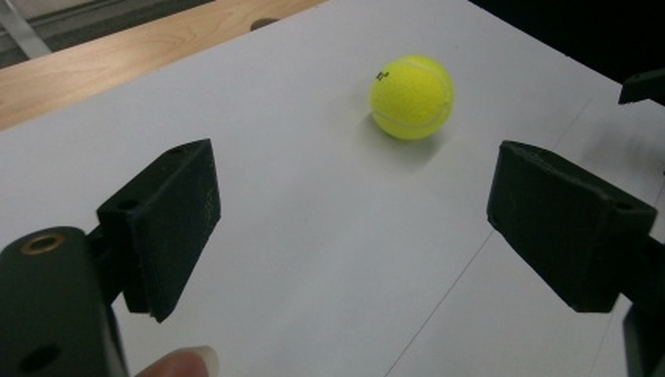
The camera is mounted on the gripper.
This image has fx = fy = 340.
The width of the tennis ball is 2.4 inches.
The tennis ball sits 9.8 inches from the camera.
